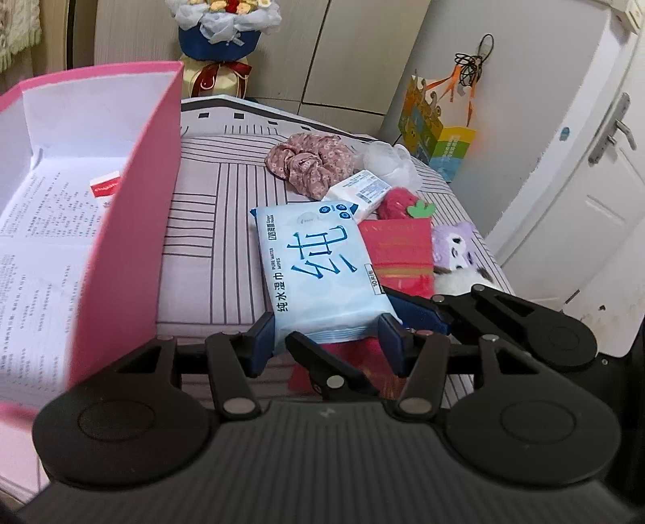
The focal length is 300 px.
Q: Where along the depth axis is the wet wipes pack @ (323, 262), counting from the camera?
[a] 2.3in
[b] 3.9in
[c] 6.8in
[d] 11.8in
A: [c]
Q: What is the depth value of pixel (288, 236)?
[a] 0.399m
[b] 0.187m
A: [b]
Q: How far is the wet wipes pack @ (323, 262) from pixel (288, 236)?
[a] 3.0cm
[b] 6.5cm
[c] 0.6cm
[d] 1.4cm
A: [a]
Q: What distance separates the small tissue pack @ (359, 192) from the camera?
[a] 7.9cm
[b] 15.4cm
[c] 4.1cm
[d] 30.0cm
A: [d]
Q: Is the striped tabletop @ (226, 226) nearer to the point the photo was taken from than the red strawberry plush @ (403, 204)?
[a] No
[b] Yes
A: [b]
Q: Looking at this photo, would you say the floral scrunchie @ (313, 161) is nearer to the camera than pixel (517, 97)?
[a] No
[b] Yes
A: [b]
